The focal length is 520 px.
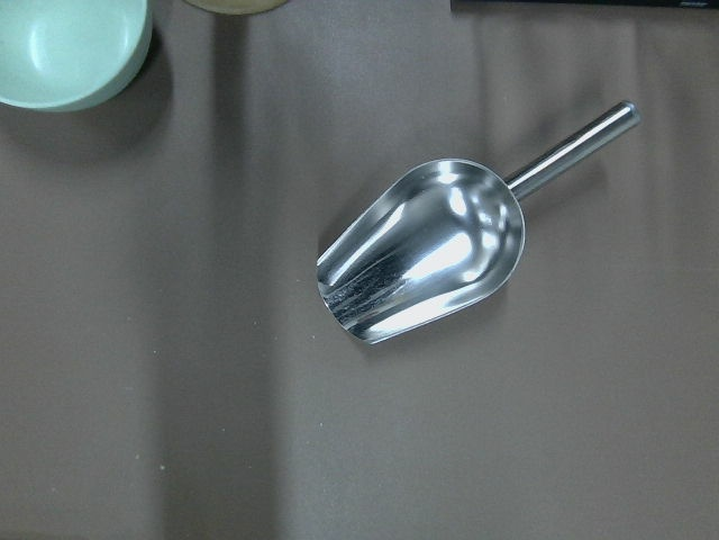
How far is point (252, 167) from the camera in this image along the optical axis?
380 millimetres

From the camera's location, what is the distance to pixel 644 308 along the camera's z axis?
1.252ft

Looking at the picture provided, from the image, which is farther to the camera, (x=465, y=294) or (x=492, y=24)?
(x=492, y=24)

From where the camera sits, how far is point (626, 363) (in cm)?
38.0

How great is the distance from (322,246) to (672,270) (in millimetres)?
258

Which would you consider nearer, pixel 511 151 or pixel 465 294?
pixel 465 294

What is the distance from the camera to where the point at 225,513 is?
37.2 cm

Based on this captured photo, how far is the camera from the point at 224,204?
379 millimetres

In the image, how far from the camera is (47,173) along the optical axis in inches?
14.84

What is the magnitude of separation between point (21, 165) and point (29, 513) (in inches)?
9.85

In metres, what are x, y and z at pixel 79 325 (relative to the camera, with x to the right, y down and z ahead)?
(-0.203, 0.041, 0.374)

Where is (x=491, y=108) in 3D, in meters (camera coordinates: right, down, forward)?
(0.097, -0.118, 0.384)

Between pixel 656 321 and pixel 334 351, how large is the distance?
238 mm

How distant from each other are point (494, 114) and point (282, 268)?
0.193 m

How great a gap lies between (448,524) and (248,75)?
0.357 m

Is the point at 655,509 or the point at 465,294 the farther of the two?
the point at 655,509

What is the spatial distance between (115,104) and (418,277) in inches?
10.00

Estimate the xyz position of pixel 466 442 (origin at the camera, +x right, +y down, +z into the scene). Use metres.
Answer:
(0.077, 0.126, 0.377)

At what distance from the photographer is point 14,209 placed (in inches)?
14.79

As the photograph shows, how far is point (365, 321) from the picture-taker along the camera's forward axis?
1.196 ft

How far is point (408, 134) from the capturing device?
38.3 cm
